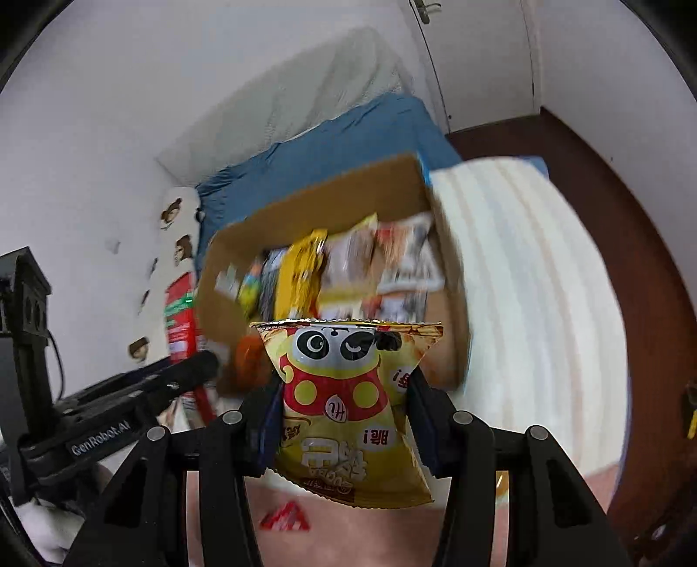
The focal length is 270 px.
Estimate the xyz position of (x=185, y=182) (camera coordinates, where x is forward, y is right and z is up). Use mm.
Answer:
(1386, -1056, 754)

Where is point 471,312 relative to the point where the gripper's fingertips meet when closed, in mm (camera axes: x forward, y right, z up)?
(145, 136, 20)

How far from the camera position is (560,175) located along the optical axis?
1055mm

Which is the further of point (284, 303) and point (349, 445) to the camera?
point (284, 303)

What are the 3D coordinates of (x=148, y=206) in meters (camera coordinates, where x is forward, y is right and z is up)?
(1.176, -1.169, 0.539)

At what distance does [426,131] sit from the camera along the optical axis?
32.24 inches

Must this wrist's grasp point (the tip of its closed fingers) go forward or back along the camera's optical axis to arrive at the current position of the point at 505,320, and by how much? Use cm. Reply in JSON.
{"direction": "forward", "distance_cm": 12.6}

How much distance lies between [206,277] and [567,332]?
0.479m

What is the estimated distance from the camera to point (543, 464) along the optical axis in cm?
4.8

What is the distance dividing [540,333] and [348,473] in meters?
0.256

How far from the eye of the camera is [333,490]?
0.083m

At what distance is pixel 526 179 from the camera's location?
0.297 meters

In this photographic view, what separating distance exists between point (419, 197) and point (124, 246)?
56.62 inches

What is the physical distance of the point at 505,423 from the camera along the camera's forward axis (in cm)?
22.0

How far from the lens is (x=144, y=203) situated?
3.780 feet

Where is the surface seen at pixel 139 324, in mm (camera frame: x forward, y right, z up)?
(877, -888, -111)

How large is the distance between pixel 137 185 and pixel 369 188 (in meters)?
1.575

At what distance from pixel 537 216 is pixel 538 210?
1.1 centimetres

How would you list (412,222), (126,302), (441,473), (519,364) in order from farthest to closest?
(126,302), (412,222), (519,364), (441,473)

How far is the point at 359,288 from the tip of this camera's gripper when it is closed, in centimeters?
20.6

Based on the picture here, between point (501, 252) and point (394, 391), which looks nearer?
point (394, 391)

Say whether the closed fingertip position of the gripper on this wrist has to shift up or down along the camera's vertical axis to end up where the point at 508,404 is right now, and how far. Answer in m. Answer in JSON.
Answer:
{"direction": "down", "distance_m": 0.074}

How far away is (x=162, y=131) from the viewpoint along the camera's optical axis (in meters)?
1.030

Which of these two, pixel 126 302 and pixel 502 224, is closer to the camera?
pixel 502 224

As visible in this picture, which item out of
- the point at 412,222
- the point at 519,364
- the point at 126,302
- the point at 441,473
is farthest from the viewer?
the point at 126,302

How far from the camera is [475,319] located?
10.64 inches

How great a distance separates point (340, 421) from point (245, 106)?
1544 millimetres
